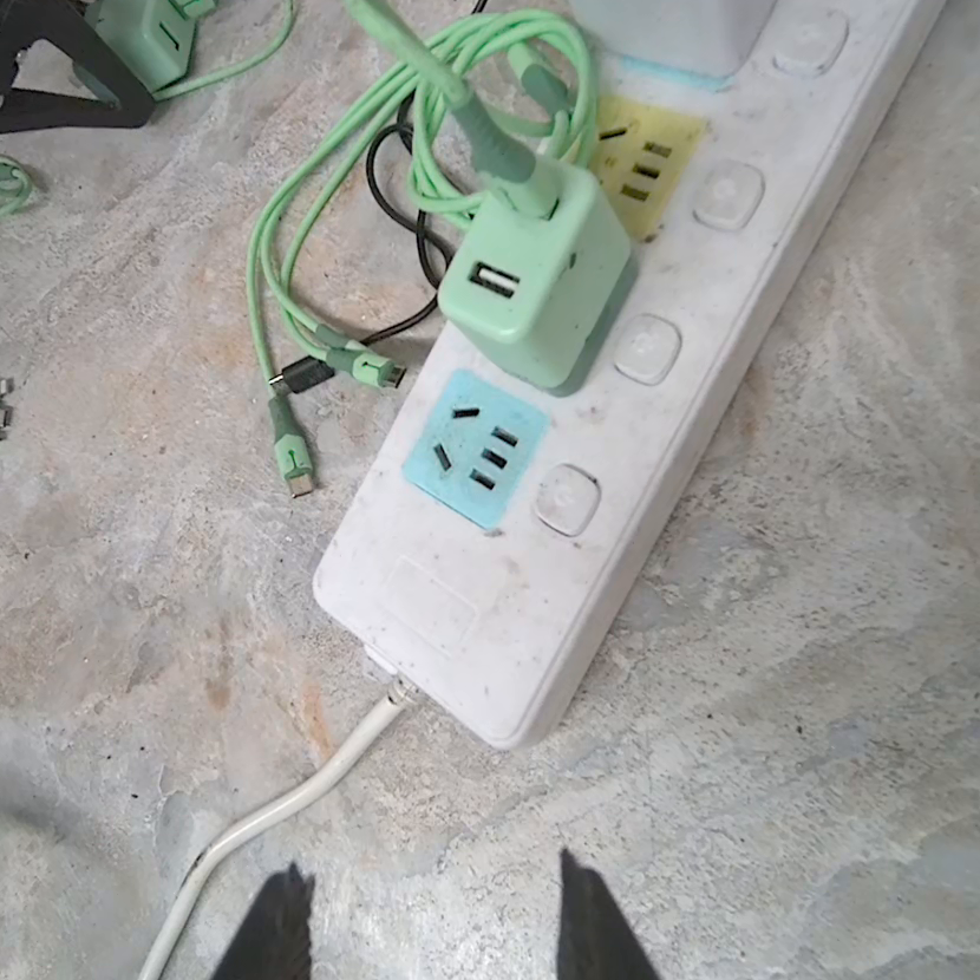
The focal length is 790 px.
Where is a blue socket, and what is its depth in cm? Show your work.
Pixel: (474, 448)
Edges: (426, 425), (523, 475)
Apparent span = sqrt((523 - 426)^2 + (475 - 425)^2) = 109 px
True span ≈ 3.2 cm
Distance = focal length * true span / apparent span = 790 * 3.2 / 109 = 23.2 cm
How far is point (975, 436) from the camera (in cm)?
19.6
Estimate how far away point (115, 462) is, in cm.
33.2
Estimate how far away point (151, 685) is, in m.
0.298
